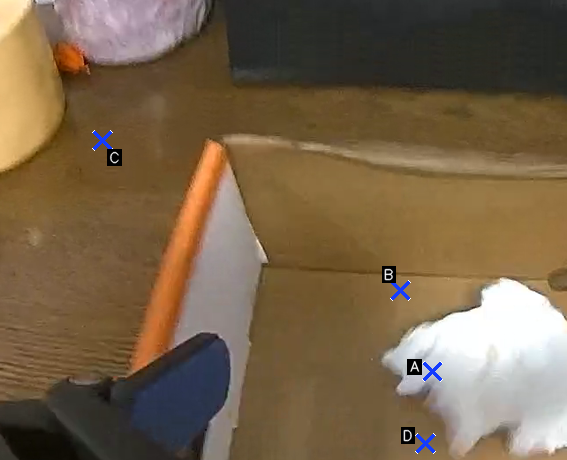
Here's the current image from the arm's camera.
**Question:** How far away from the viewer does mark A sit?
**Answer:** 9.0 inches

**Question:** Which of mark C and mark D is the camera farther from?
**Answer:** mark C

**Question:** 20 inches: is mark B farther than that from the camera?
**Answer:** no

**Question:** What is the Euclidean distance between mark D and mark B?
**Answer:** 2.7 inches

